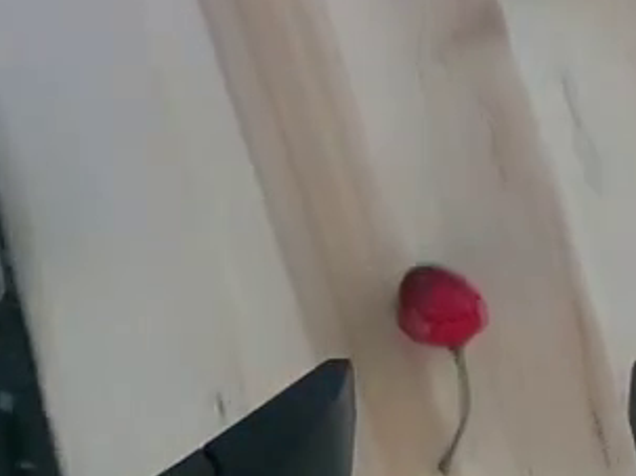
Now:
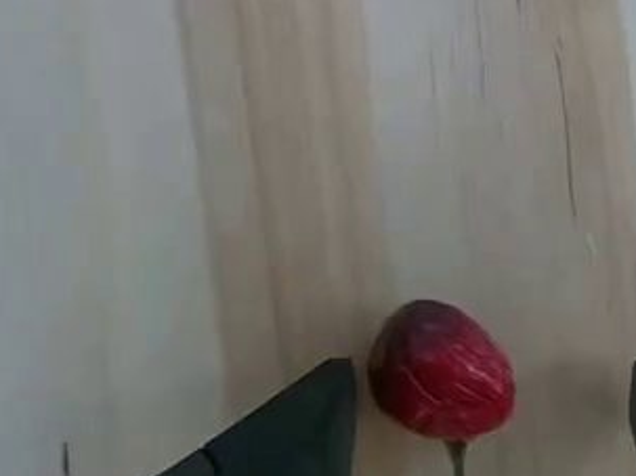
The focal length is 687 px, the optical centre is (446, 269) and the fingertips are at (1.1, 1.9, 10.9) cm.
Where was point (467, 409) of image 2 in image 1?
[457, 322]
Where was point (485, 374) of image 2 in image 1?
[465, 300]
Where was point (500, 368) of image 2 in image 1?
[474, 295]
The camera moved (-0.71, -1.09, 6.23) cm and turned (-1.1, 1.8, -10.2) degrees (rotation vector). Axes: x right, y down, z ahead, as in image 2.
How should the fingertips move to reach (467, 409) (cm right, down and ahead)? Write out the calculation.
Same point in image 1: (457, 322)
Lens distortion: small
Without the rotation = (457, 322) rotated by (1.1, -1.8, 10.2) degrees = (427, 308)
Parallax in y = 308 - 409 = -101 px
Pixels from centre = 308 - 269 = 39 px
Depth = (focal length * move down - pixels from centre * move ahead) / parallax = (687 * (-1.09) - 39 * 6.23) / (-101) = (-748.83 - 242.97) / (-101) = -991.8 / (-101) = 9.8 cm
Right of the camera = (x - centre x) * depth / focal length = (467 - 446) * 9.8 / 687 = 0.3 cm
Down from the camera = (y - centre y) * depth / focal length = (409 - 269) * 9.8 / 687 = 2.0 cm
Offset = (right, down, depth) - fingertips = (0.3, 2.0, 9.8) - (1.1, 1.9, 10.9) = (-0.8, 0.1, -1.1) cm
Is that point where the fingertips would close? yes
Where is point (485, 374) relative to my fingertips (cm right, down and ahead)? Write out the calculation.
Same point in image 1: (465, 300)
Lens distortion: small
Without the rotation = (465, 300) rotated by (1.1, -1.8, 10.2) degrees = (439, 288)
Parallax in y = 288 - 374 = -86 px
Pixels from centre = 288 - 269 = 19 px
Depth = (focal length * move down - pixels from centre * move ahead) / parallax = (687 * (-1.09) - 19 * 6.23) / (-86) = (-748.83 - 118.37) / (-86) = -867.2 / (-86) = 10.1 cm
Right of the camera = (x - centre x) * depth / focal length = (485 - 446) * 10.1 / 687 = 0.6 cm
Down from the camera = (y - centre y) * depth / focal length = (374 - 269) * 10.1 / 687 = 1.5 cm
Offset = (right, down, depth) - fingertips = (0.6, 1.5, 10.1) - (1.1, 1.9, 10.9) = (-0.5, -0.4, -0.8) cm
Is that point where the fingertips would close? yes
